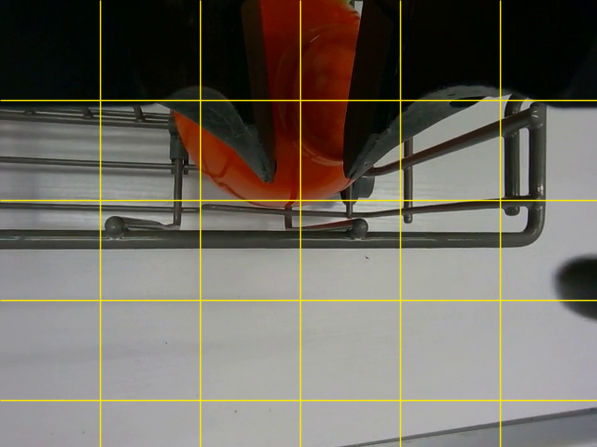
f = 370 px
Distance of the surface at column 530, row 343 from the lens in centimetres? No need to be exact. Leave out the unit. 30
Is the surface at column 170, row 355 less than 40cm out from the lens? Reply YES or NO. YES
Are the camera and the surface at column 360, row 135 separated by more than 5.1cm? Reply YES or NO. YES
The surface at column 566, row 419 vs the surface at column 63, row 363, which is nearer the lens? surface at column 63, row 363
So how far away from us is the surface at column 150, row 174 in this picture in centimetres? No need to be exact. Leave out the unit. 24
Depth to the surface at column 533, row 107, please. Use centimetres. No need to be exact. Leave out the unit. 11
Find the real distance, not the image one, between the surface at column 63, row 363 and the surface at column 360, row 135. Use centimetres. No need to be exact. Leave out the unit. 23
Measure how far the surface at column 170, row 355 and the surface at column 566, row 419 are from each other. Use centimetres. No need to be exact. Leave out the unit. 32
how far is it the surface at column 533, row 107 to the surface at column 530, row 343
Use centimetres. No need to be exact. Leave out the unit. 26
